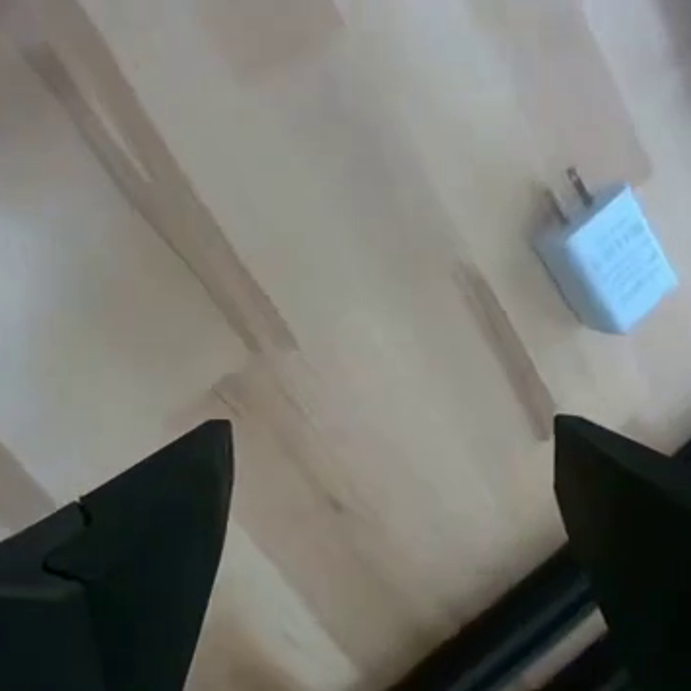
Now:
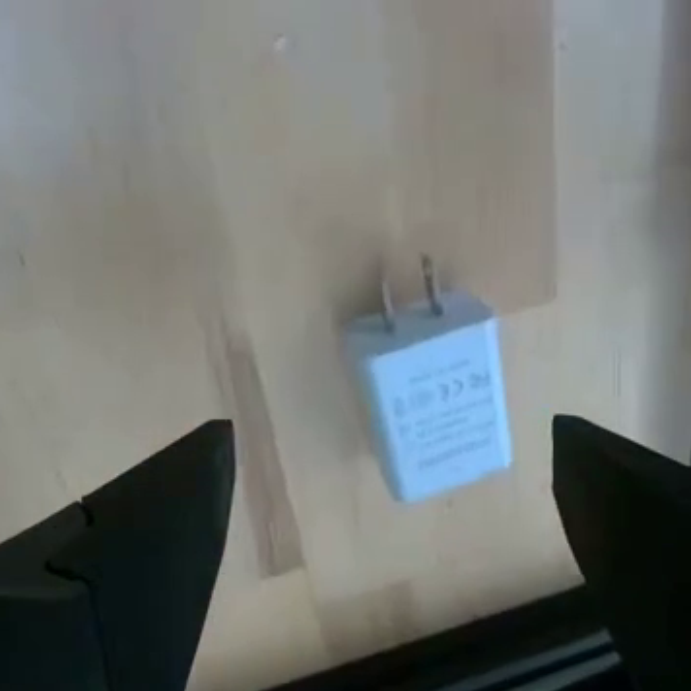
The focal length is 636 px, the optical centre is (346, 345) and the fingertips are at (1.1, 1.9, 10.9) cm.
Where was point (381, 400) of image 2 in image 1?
[583, 264]
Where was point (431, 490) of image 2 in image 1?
[637, 315]
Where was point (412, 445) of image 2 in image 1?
[613, 288]
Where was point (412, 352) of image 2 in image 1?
[589, 227]
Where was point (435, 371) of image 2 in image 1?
[609, 233]
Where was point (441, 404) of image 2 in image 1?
[621, 253]
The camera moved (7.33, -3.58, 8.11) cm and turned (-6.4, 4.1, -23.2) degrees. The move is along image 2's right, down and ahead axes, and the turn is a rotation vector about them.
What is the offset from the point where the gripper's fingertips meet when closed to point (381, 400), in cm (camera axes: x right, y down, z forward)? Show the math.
In image 1: (583, 264)
Lens distortion: small
With the camera's turn undone = (583, 264) rotated by (6.4, -4.1, 23.2) degrees = (562, 286)
Shift in x = 562 − 381 = 181 px
Pixels from centre = 562 − 346 = 216 px
Depth = (focal length × move right − pixels from centre × move ahead) / shift = (636 × 7.33 − 216 × 8.11) / 181 = (4661.88 − 1751.76) / 181 = 2910.12 / 181 = 16.1 cm
Right of the camera = (x − centre x) × depth / focal length = (381 − 346) × 16.1 / 636 = 0.9 cm
Down from the camera = (y − centre y) × depth / focal length = (400 − 345) × 16.1 / 636 = 1.4 cm
From the fingertips = (right, down, depth) − fingertips = (0.9, 1.4, 16.1) − (1.1, 1.9, 10.9) = (-0.2, -0.5, 5.2) cm
Would the fingertips close on that exact spot? no
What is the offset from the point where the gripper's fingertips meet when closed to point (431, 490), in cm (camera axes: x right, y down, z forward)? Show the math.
In image 1: (637, 315)
Lens distortion: small
With the camera's turn undone = (637, 315) rotated by (6.4, -4.1, 23.2) degrees = (588, 353)
Shift in x = 588 − 431 = 157 px
Pixels from centre = 588 − 346 = 242 px
Depth = (focal length × move right − pixels from centre × move ahead) / shift = (636 × 7.33 − 242 × 8.11) / 157 = (4661.88 − 1962.62) / 157 = 2699.26 / 157 = 17.2 cm
Right of the camera = (x − centre x) × depth / focal length = (431 − 346) × 17.2 / 636 = 2.3 cm
Down from the camera = (y − centre y) × depth / focal length = (490 − 345) × 17.2 / 636 = 3.9 cm
From the fingertips = (right, down, depth) − fingertips = (2.3, 3.9, 17.2) − (1.1, 1.9, 10.9) = (1.2, 2.0, 6.3) cm
Would the fingertips close on that exact spot? no
